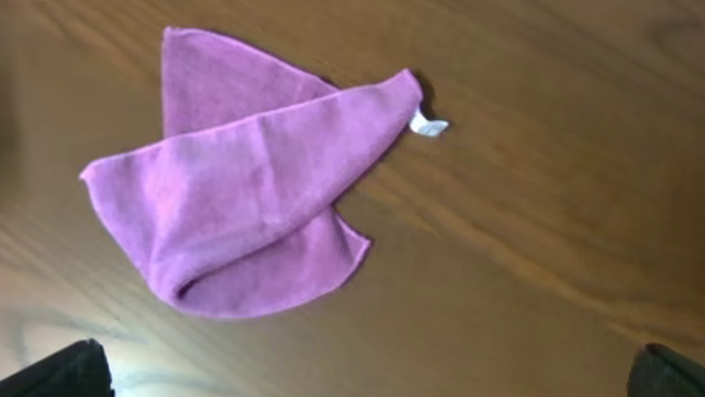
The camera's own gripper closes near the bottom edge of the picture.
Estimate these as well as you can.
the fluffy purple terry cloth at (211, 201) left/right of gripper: left
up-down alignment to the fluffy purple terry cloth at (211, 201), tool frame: 114mm down
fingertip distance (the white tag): 366mm
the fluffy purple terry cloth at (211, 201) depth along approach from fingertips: 311mm
